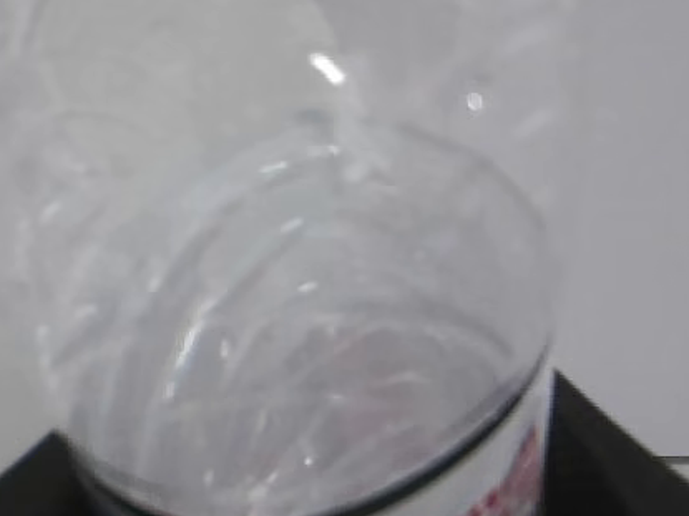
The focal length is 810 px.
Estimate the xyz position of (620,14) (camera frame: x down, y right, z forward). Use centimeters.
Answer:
(-9.7, 11.0, 32.5)

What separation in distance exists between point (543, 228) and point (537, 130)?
0.131 feet

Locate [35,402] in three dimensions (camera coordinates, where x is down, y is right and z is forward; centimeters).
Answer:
(4.5, -9.7, 25.6)

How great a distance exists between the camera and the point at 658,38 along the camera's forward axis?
1.044ft

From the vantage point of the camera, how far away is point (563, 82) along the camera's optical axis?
0.333 metres

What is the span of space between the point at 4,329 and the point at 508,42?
21.8cm

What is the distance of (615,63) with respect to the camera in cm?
32.7

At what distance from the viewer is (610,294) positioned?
0.333 meters

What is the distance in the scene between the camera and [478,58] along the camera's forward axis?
0.326 metres

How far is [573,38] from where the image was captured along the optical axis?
0.332 meters

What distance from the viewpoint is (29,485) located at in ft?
0.276

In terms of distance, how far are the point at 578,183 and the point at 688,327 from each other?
7.0 centimetres

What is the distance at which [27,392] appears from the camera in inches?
10.03

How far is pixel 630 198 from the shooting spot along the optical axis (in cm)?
32.7

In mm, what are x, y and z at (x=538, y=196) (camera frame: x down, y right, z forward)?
(-25, 79, 331)

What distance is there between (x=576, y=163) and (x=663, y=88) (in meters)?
0.043
